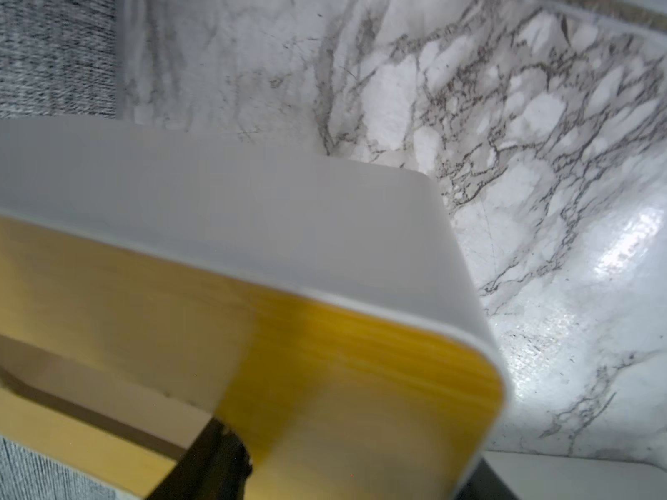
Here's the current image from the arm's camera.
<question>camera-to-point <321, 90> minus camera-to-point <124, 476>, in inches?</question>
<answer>It's 4.7 inches farther away.</answer>
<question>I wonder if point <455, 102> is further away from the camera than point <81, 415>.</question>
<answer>Yes.</answer>
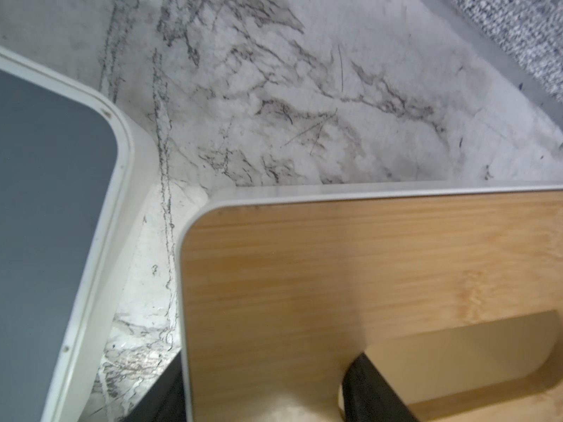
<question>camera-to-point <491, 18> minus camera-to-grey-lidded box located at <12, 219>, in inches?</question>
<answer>It's 4.8 inches farther away.</answer>
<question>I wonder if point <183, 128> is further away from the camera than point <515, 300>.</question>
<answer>Yes.</answer>
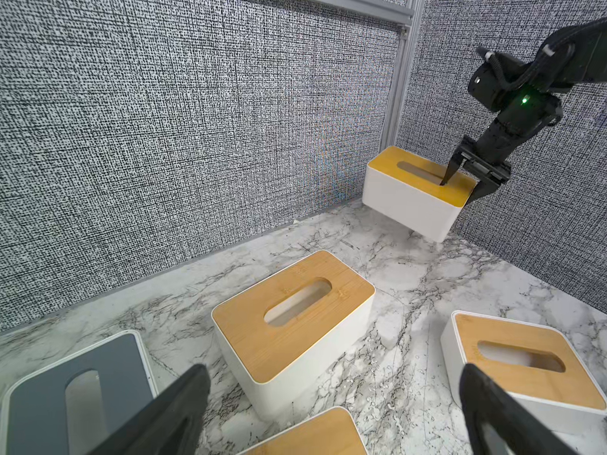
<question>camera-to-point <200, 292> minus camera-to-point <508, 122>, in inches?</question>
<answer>It's 5.1 inches farther away.</answer>
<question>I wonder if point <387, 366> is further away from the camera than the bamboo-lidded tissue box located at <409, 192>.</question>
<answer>No.</answer>
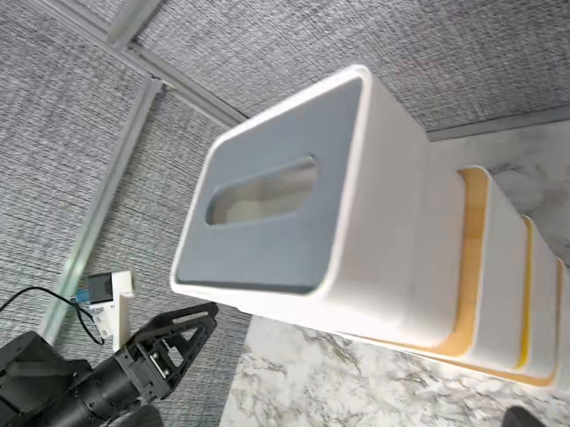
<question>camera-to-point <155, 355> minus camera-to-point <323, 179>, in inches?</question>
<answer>It's 8.1 inches farther away.</answer>
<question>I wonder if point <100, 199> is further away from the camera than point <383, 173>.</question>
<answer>Yes.</answer>
